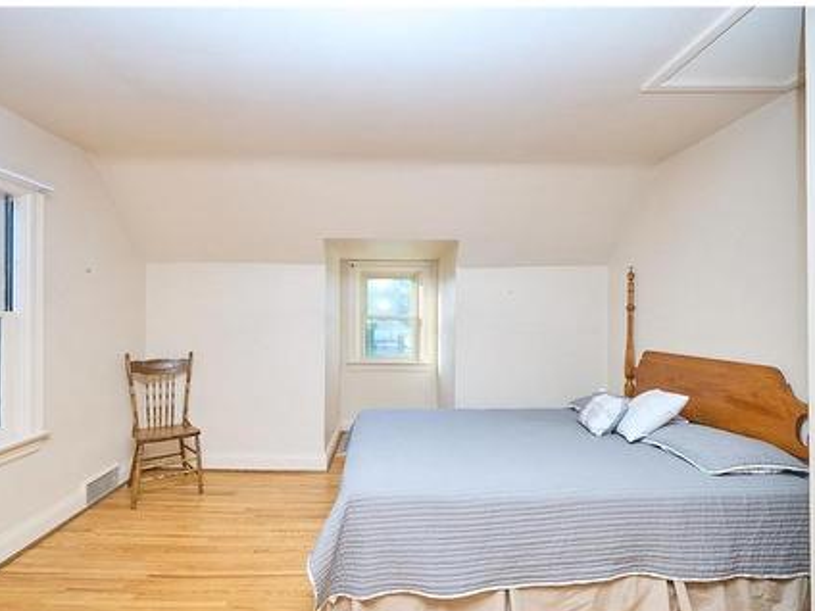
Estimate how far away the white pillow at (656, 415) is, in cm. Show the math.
Opposite edges: (618, 434), (682, 394)
Actual size ≈ 39.9 cm
Apparent size = √((682 - 618)² + (434 - 394)²) = 75 px
Focal length ≈ 440 px
Depth = focal length × actual size / apparent size = 440 × 39.9 / 75 = 234.1 cm
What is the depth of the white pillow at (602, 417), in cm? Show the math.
Opposite edges: (621, 396), (592, 435)
Actual size ≈ 27.5 cm
Apparent size = √((621 - 592)² + (435 - 396)²) = 49 px
Depth = focal length × actual size / apparent size = 440 × 27.5 / 49 = 246.9 cm
